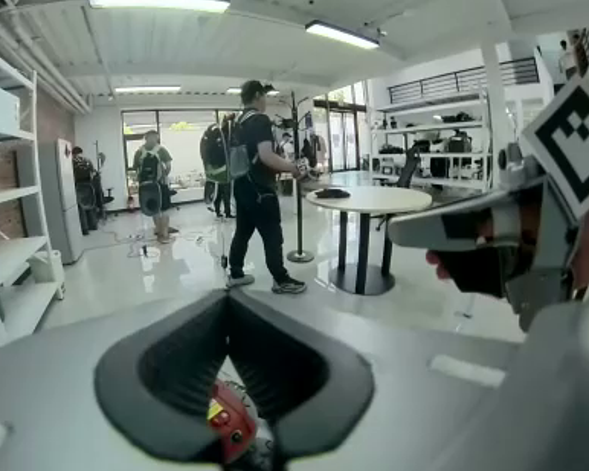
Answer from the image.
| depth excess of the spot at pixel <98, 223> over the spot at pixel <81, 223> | 0.71 m |
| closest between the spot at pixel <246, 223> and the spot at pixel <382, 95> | The spot at pixel <246, 223> |
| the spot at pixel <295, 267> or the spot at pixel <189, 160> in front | The spot at pixel <295, 267> |
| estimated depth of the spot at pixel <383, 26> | 2.32 m |
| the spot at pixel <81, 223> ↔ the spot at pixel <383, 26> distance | 5.39 m |
